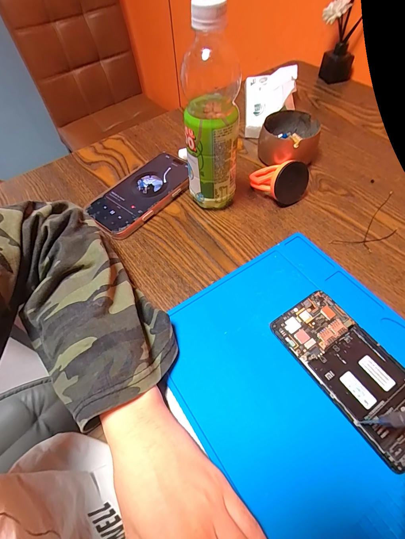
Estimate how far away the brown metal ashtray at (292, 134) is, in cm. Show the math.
Edge pixels: (258, 138), (319, 138)
Physical size ≈ 9.4 cm
Size in pixels = 319 - 258 = 61 px
Focal length ≈ 280 px
Distance = focal length × physical size / size in pixels = 280 × 9.4 / 61 = 43.1 cm
